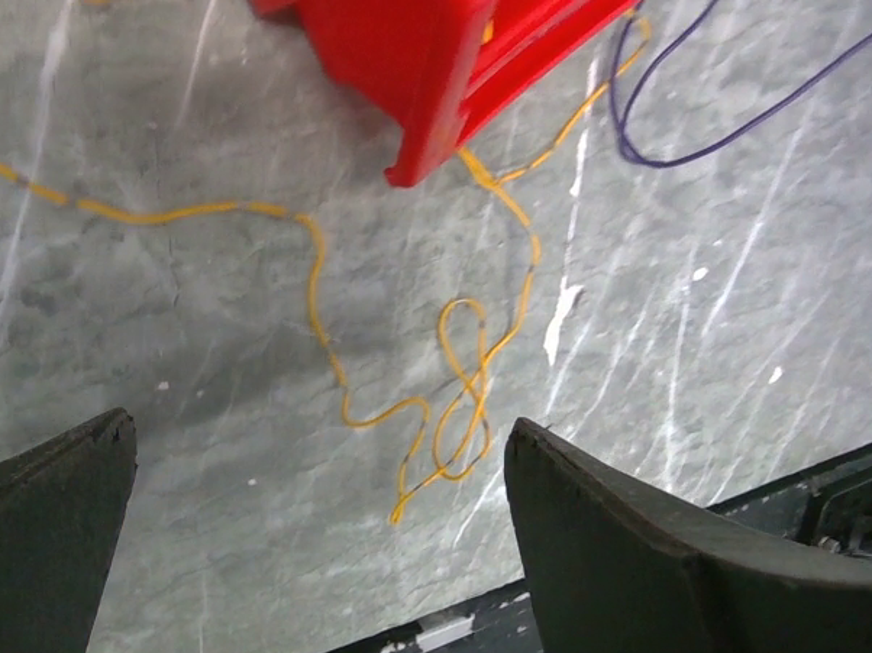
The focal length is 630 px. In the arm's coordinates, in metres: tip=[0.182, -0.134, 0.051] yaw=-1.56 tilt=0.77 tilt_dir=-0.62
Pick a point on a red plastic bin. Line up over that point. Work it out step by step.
Red plastic bin: at (439, 58)
Spot straight below the gripper: (252, 373)
Gap right in the picture ≈ 0.009 m
Gap up in the picture ≈ 0.077 m
Picture right, in the arm's axes = (cos(yaw), sin(yaw)) = (cos(-1.56), sin(-1.56)) = (0.011, -1.000)
Picture up, in the arm's axes = (-sin(yaw), cos(yaw)) = (1.000, 0.011)
Move = gap right × picture right + gap up × picture up = 0.009 × (0.011, -1.000) + 0.077 × (1.000, 0.011) = (0.077, -0.008) m
Goal = tip + move = (0.182, -0.134) + (0.077, -0.008) = (0.259, -0.142) m
Length of the move = √(0.077² + (-0.008)²) = 0.077 m
Lined up to begin with (within 0.02 m)? 0.077 ≥ 0.02, so no
